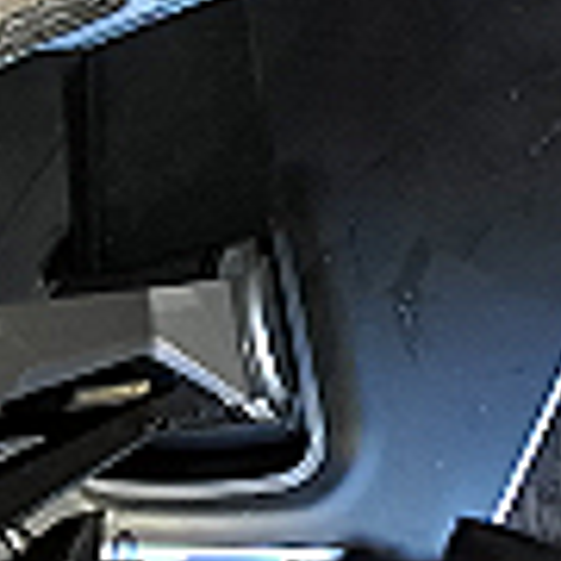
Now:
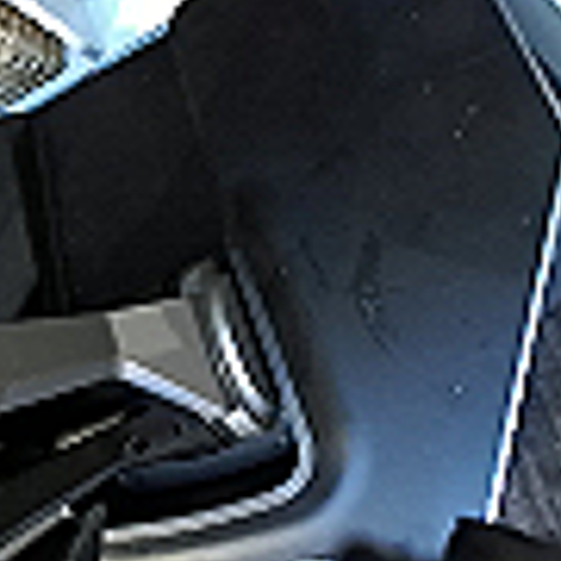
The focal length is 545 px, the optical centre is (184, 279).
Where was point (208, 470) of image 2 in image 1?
[215, 441]
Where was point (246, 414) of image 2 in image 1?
[265, 401]
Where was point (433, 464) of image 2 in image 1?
[442, 478]
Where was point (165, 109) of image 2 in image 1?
[227, 68]
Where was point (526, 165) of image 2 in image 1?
out of view
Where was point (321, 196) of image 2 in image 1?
[377, 190]
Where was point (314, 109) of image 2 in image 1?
[387, 96]
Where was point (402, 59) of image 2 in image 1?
[491, 57]
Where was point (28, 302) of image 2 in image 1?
[59, 247]
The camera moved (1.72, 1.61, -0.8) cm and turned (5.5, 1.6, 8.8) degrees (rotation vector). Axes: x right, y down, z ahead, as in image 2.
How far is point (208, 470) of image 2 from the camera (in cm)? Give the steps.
Match in image 1: (215, 441)
Lens distortion: small
Without the rotation = (215, 441) rotated by (-5.5, -1.6, -8.8) degrees = (230, 493)
Parallax in y = 493 - 470 = 23 px
Pixels from centre = 493 - 279 = 214 px
Depth = (focal length · move down - pixels from centre · move ahead) / parallax = (545 · 1.61 - 214 · (-0.8)) / 23 = (877.45 - (-171.2)) / 23 = 1048.65 / 23 = 45.6 cm
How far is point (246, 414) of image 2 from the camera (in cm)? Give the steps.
Match in image 1: (265, 401)
Lens distortion: small
Without the rotation = (265, 401) rotated by (-5.5, -1.6, -8.8) degrees = (274, 443)
Parallax in y = 443 - 414 = 29 px
Pixels from centre = 443 - 279 = 164 px
Depth = (focal length · move down - pixels from centre · move ahead) / parallax = (545 · 1.61 - 164 · (-0.8)) / 29 = (877.45 - (-131.2)) / 29 = 1008.65 / 29 = 34.8 cm
